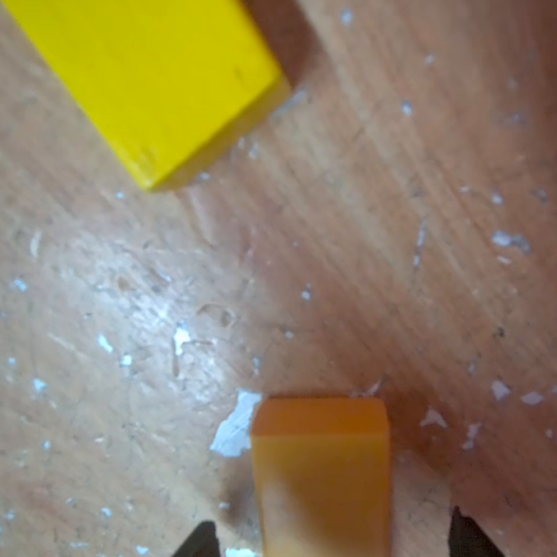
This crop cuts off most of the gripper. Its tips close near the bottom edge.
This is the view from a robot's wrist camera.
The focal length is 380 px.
Lining the jaws up with the small orange block near <323, 522> requires a translation of 0.1 inches left and 0.6 inches up.
